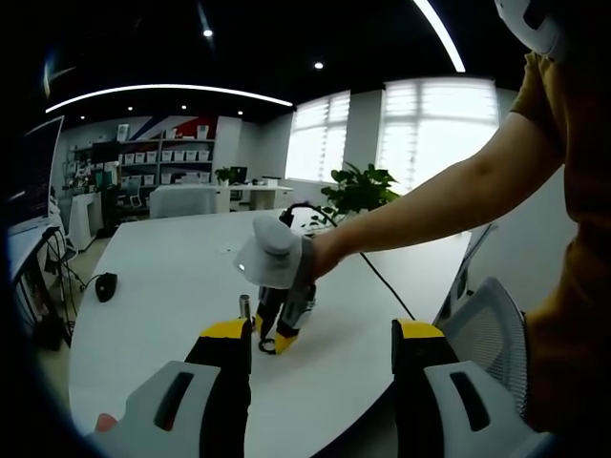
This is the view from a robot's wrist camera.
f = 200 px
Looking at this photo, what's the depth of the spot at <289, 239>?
20.0 cm

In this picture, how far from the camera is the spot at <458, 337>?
27.5 cm

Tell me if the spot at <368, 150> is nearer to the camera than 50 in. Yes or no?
no

